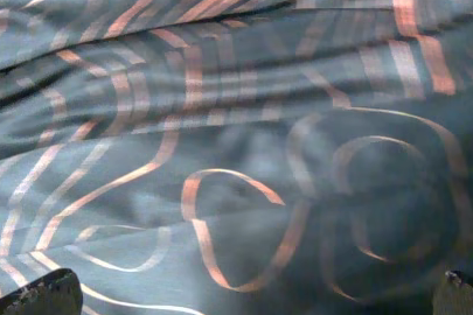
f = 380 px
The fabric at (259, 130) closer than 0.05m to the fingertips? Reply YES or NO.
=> NO.
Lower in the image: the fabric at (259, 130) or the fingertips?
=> The fingertips.
